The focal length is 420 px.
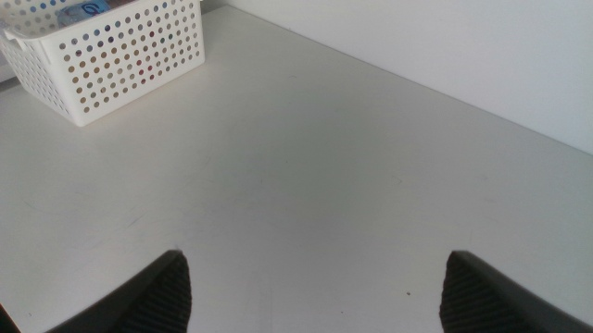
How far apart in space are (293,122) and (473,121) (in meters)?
0.264

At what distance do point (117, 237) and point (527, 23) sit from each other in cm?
55.7

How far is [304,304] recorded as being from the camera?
39.8 cm

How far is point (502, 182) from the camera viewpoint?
52.6 centimetres

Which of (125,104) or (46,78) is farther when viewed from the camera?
(125,104)

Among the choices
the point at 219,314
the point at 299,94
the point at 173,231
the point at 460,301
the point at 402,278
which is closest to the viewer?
the point at 460,301

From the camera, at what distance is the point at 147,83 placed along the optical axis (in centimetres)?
64.4

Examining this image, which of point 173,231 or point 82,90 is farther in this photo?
point 82,90

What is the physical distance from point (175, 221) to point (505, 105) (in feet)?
1.600

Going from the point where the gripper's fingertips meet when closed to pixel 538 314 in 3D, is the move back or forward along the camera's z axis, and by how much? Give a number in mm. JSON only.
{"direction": "back", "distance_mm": 38}

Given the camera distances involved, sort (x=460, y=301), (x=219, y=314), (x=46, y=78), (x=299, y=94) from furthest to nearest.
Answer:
1. (x=299, y=94)
2. (x=46, y=78)
3. (x=219, y=314)
4. (x=460, y=301)

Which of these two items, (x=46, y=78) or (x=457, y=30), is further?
(x=457, y=30)

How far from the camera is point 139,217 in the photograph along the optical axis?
474mm

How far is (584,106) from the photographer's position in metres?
0.544

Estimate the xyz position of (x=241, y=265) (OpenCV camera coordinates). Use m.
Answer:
(-0.050, 0.100, 0.429)

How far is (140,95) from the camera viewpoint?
2.109 feet

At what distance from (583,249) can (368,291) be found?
246 mm

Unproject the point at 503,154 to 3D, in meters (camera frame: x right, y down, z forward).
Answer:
(0.286, -0.019, 0.564)

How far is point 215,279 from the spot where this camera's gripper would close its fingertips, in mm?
318

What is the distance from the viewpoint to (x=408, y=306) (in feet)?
1.312

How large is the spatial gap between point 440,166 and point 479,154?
2.44 inches

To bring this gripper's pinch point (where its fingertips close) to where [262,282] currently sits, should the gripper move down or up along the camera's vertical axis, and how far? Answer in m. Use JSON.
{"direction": "down", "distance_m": 0.081}

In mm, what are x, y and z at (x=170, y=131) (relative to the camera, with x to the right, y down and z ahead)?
(-170, -52, 591)

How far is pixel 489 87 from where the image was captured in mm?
612

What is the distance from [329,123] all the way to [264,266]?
0.262 metres

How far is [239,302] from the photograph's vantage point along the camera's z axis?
399 mm

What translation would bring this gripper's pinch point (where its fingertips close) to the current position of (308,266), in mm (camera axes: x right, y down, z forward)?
(11, 69, 311)
